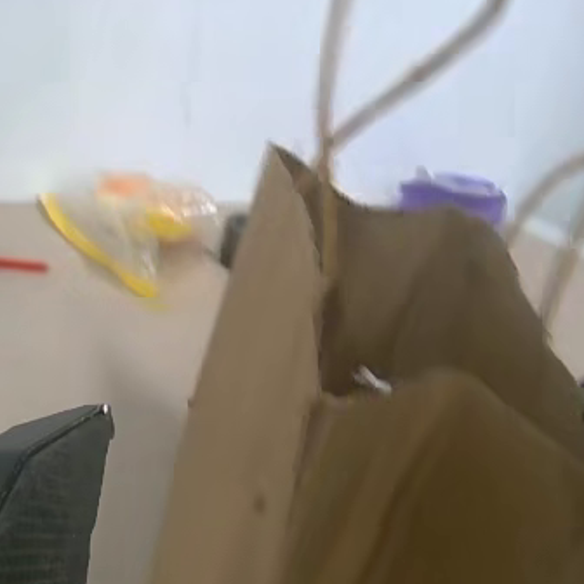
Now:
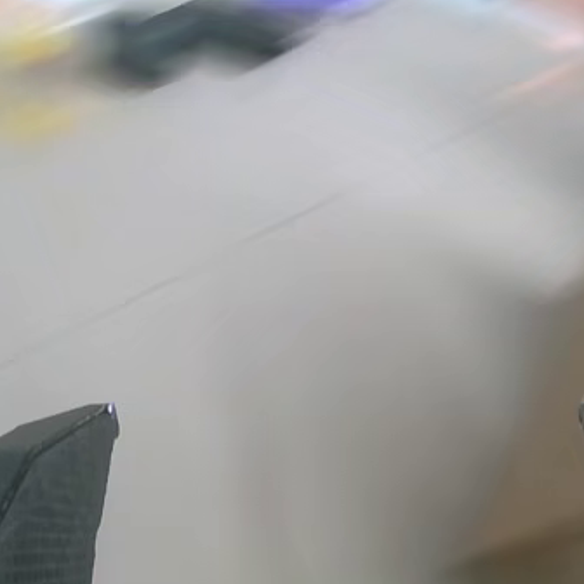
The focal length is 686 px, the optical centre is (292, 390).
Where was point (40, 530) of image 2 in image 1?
on the gripper
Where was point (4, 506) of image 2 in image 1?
on the gripper
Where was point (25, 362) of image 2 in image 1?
out of view
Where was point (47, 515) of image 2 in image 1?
on the gripper
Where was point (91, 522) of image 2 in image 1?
on the gripper
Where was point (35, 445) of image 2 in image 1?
on the gripper
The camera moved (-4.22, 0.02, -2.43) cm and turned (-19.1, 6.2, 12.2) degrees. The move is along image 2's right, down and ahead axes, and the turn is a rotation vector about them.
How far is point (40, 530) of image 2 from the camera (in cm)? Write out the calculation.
Same point in image 1: it moves with the camera, so can't triangulate
Depth ~ 7.3 cm
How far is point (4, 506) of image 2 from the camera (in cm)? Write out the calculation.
Same point in image 1: it moves with the camera, so can't triangulate
Depth ~ 6.7 cm
